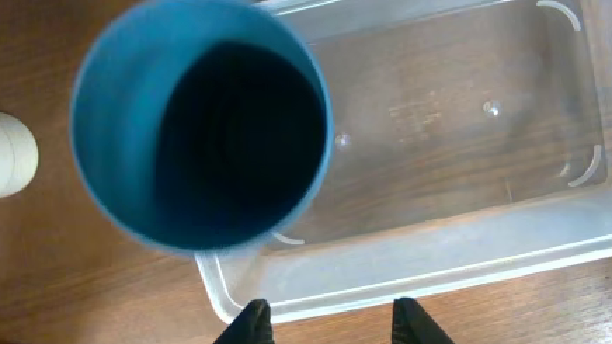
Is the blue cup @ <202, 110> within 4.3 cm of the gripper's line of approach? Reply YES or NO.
NO.
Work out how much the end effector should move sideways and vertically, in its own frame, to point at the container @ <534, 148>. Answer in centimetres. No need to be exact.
Right: 16 cm / down: 8 cm.
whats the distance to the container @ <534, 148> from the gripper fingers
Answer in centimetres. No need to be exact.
About 31 cm.
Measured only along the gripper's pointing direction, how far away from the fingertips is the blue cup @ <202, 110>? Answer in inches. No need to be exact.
About 7 in.
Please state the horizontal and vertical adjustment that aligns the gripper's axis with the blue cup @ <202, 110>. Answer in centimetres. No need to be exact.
Left: 8 cm / down: 2 cm.
